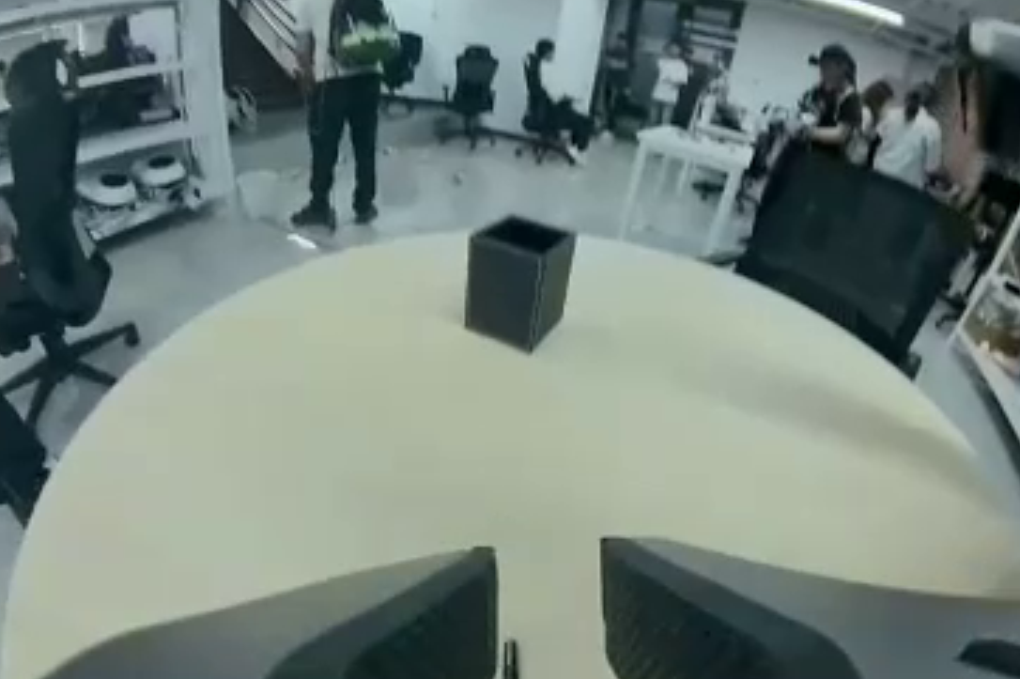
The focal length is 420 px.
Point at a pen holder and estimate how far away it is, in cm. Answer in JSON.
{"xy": [519, 260], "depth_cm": 41.8}
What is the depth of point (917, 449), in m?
0.396
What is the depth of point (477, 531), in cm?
29.0
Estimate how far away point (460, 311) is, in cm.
51.0
